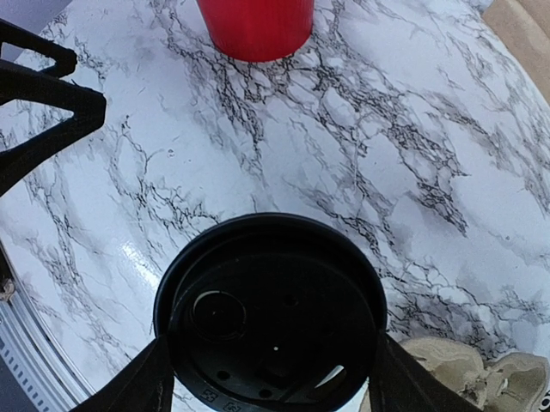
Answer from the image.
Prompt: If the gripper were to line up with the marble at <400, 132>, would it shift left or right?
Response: Right.

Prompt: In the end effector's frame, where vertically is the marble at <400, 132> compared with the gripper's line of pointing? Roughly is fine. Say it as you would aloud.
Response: Four centimetres up.

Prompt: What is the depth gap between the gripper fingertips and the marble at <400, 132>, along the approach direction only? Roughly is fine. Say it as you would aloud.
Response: Eighteen centimetres.

